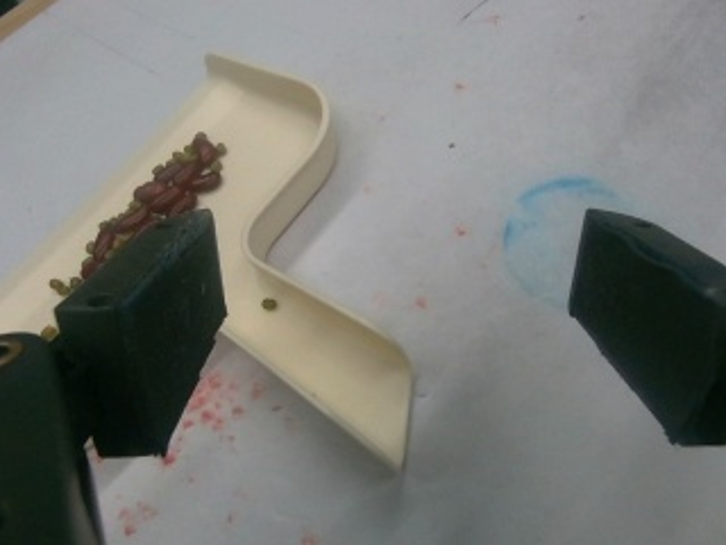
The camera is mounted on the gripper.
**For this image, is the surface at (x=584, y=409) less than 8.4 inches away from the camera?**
yes

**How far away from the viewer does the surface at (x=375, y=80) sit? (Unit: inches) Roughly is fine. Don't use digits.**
nine inches

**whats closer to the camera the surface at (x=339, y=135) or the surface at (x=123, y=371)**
the surface at (x=123, y=371)

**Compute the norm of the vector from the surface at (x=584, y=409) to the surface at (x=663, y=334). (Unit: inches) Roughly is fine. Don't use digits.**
two inches

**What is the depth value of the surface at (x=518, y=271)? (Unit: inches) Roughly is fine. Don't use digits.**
six inches

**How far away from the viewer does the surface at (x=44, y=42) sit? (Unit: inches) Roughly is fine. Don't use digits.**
thirteen inches

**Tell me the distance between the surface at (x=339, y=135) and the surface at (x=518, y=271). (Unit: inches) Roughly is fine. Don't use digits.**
four inches

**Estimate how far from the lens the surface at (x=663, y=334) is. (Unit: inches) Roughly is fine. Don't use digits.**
three inches

